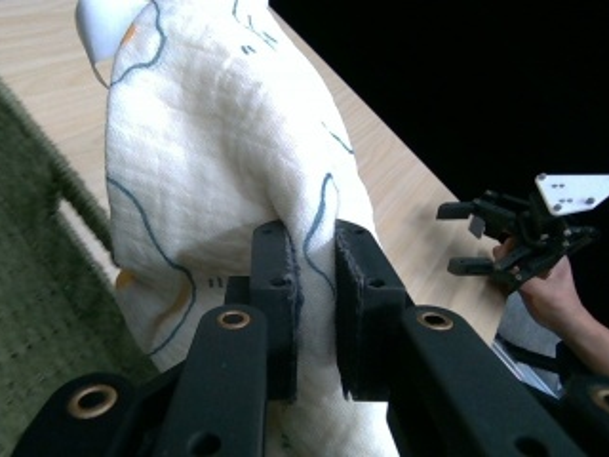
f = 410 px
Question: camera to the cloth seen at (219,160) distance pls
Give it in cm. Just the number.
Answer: 11.0

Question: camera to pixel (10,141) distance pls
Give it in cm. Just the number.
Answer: 21.5

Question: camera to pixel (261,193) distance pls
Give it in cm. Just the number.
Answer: 10.6

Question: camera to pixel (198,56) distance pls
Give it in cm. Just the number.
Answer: 11.1

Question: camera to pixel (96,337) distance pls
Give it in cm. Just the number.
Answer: 26.4

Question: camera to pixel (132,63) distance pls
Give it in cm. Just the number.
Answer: 11.2

